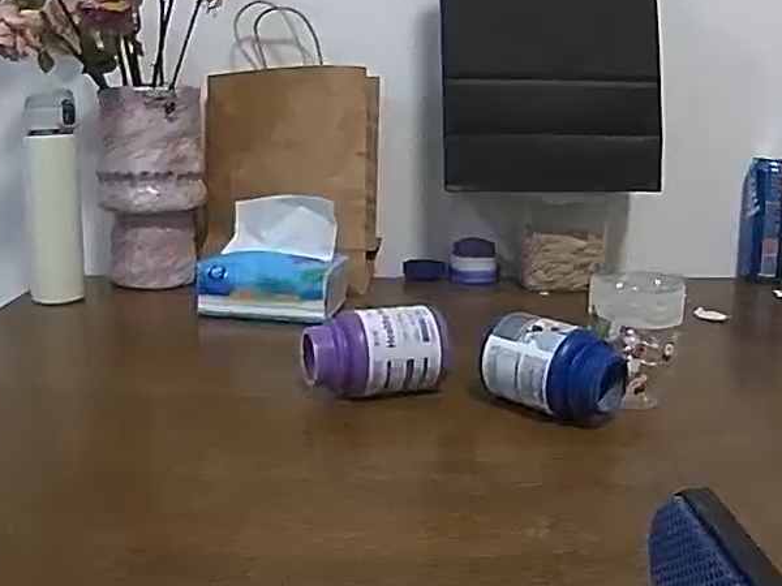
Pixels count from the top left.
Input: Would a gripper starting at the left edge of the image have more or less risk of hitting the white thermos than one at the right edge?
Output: more
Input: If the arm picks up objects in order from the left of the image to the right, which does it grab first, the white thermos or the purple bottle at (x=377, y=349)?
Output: the white thermos
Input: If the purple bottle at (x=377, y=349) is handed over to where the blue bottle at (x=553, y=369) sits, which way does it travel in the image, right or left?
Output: right
